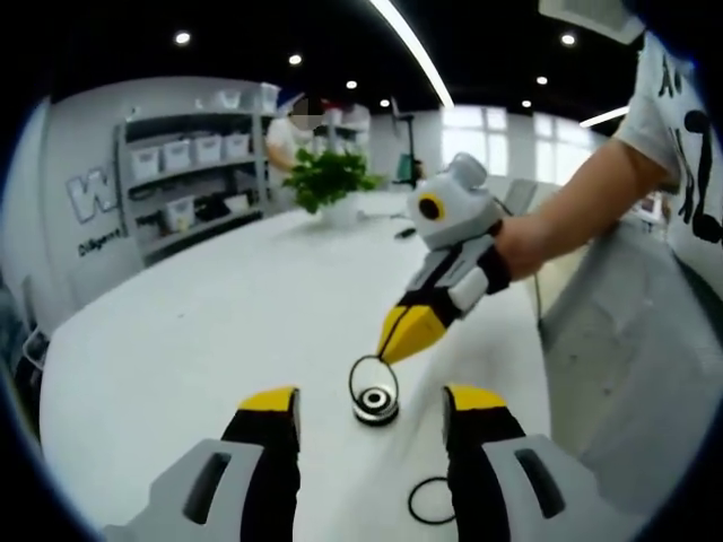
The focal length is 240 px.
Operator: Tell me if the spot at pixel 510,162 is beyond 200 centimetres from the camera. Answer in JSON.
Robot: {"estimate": true}
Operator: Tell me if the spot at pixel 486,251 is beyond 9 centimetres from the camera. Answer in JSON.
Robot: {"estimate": true}
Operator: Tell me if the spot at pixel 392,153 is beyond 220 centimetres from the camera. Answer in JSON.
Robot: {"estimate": true}
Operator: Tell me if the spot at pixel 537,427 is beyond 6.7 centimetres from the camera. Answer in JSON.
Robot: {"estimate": true}
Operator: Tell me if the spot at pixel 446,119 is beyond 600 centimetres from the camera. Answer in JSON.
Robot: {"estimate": false}
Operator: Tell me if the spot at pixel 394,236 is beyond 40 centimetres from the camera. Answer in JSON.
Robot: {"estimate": true}
